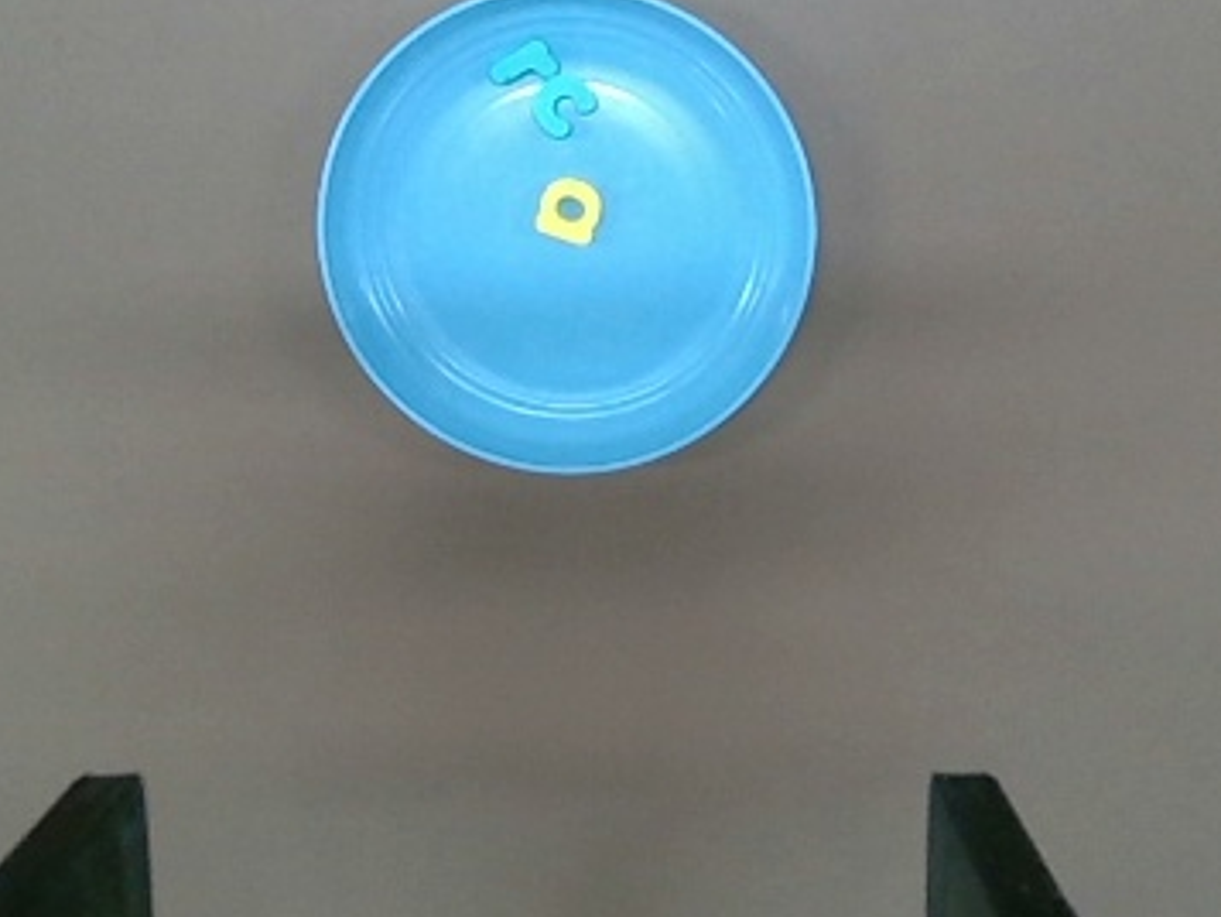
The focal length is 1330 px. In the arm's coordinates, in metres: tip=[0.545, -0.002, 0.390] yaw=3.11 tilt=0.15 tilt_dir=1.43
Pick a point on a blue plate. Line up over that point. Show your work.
Blue plate: pixel (548, 360)
Going straight down, the gripper lands at: (615, 230)
Gap right in the image ≈ -0.029 m
Gap up in the image ≈ -0.054 m
Image right, in the arm's axes = (cos(yaw), sin(yaw)) = (cos(3.11), sin(3.11)) = (-1.000, 0.032)
Image up, in the arm's axes = (-sin(yaw), cos(yaw)) = (-0.032, -1.000)
Move = gap right × image right + gap up × image up = -0.029 × (-1.000, 0.032) + (-0.054) × (-0.032, -1.000) = (0.031, 0.053) m
Target = tip + move = (0.545, -0.002) + (0.031, 0.053) = (0.576, 0.051) m
Length of the move = √(0.031² + 0.053²) = 0.061 m
Lined up already (within 0.02 m)? 0.061 ≥ 0.02, so no
